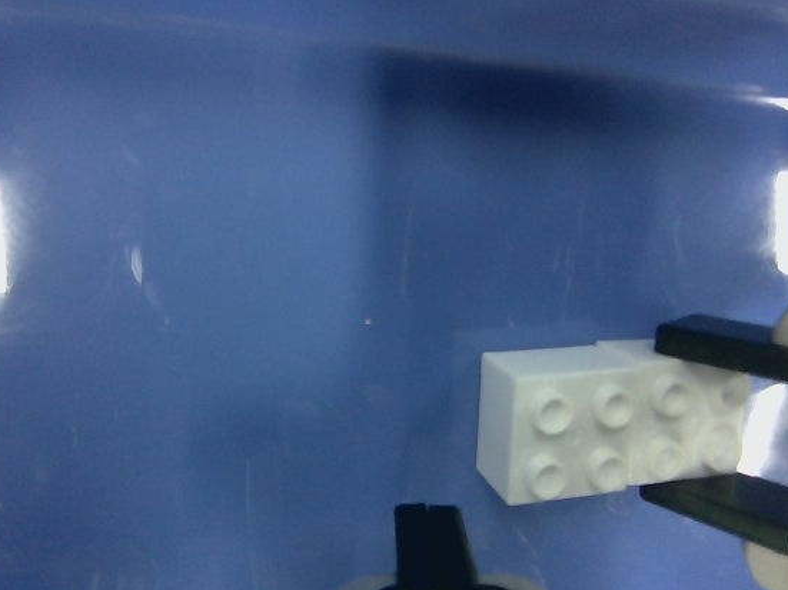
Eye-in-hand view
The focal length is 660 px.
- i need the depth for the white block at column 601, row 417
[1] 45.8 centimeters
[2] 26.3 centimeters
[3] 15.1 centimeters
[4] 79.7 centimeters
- [3]
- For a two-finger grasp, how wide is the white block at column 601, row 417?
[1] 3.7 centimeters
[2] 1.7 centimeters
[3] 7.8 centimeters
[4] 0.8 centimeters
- [1]
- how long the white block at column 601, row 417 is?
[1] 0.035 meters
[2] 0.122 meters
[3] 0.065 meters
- [3]
